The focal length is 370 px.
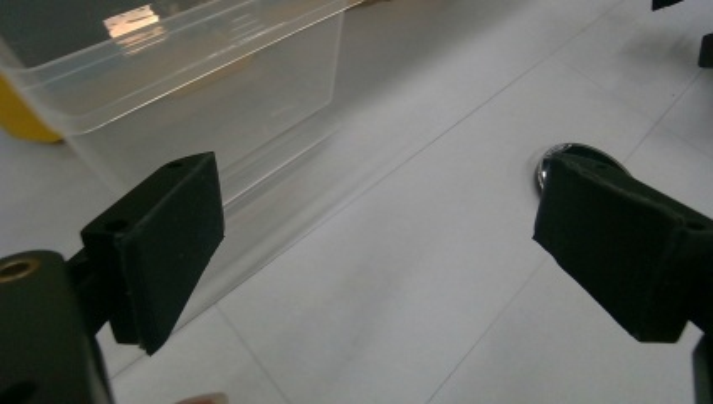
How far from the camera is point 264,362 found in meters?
0.152

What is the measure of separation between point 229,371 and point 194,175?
103 mm

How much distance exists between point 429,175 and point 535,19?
0.214 m

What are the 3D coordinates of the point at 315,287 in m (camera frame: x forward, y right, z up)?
(0.172, -0.019, -0.040)

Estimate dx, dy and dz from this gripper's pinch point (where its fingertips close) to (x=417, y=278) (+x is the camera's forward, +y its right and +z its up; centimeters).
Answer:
(7.3, 2.6, -4.2)

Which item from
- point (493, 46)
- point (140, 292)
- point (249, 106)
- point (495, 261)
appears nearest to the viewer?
point (140, 292)

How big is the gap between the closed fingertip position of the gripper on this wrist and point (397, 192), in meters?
0.100

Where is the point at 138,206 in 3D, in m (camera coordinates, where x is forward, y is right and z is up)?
(0.069, -0.041, -0.001)

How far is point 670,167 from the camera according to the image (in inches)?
9.65

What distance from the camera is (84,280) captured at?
2.46 inches

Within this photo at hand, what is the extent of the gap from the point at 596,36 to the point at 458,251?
0.870 feet

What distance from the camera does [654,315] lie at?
0.067 metres

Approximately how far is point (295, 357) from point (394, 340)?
0.145 ft

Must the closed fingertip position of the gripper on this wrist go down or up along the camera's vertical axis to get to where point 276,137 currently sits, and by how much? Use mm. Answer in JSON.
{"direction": "up", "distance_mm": 34}

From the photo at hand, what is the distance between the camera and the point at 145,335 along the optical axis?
0.220ft

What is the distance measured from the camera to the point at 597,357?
0.563 ft

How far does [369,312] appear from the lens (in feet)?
0.555

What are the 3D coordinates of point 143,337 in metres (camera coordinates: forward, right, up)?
(0.067, -0.039, -0.025)

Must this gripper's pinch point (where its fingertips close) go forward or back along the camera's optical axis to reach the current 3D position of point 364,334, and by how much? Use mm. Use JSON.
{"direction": "forward", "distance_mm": 56}

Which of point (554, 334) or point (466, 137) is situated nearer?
point (554, 334)

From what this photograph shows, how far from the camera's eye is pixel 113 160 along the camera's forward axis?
0.642 ft

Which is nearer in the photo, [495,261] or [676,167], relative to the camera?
[495,261]

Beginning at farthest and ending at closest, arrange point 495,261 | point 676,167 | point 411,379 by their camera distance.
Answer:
point 676,167
point 495,261
point 411,379

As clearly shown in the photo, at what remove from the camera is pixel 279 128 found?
0.220 metres

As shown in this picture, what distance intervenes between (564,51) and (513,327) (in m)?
0.244

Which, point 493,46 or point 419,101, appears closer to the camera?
point 419,101

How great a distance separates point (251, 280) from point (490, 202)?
13.7cm
